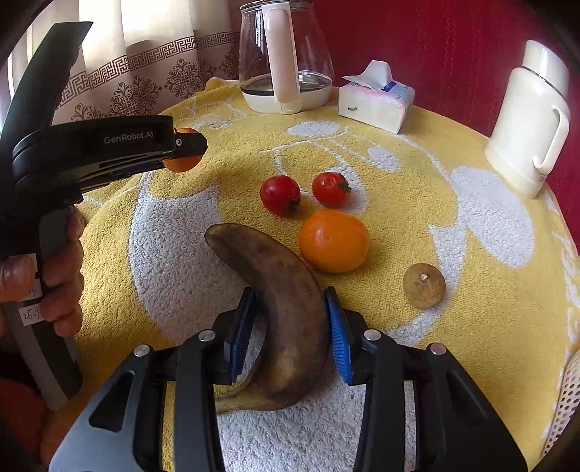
As far as I can tell, the banana located at x=279, y=309 is 9.9cm from the camera.
The yellow towel located at x=453, y=345 has a depth from the camera of 9.7cm.
Ranking the point at x=305, y=212 and the point at x=161, y=120 by depth, the farther comes out as the point at x=305, y=212.
From the lens, the point at x=385, y=293 is about 12.5cm away.
